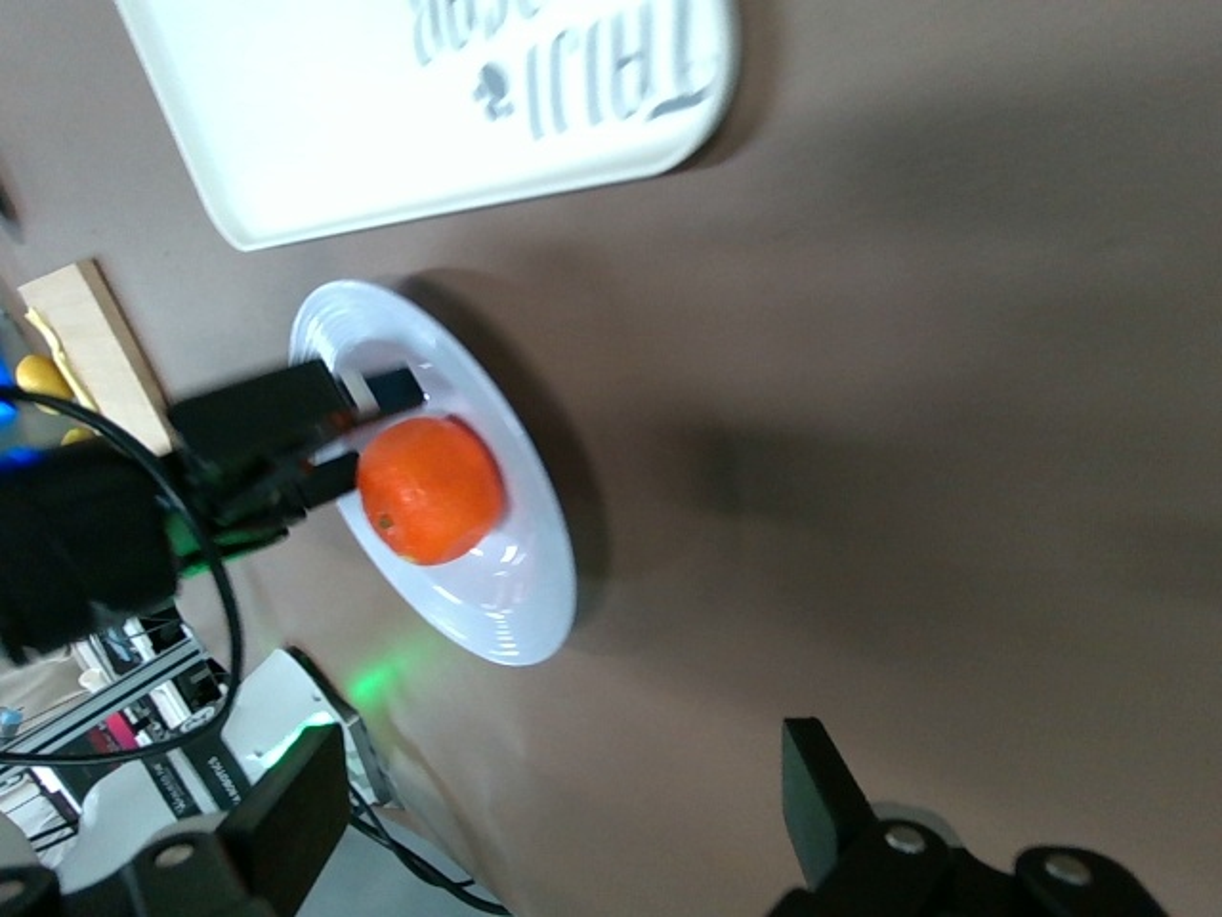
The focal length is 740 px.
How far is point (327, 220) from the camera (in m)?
0.381
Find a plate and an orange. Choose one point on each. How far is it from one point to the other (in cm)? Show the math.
Plate: at (518, 591), depth: about 38.6 cm
Orange: at (434, 490), depth: about 34.7 cm
Gap across the image: about 6.4 cm
Depth gap = 38.6 - 34.7 = 3.9 cm
Straight-line distance = sqrt(gap across the image^2 + depth gap^2) = sqrt(6.4^2 + 3.9^2) = 7.5 cm
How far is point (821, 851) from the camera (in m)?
0.121
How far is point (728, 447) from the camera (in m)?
0.276
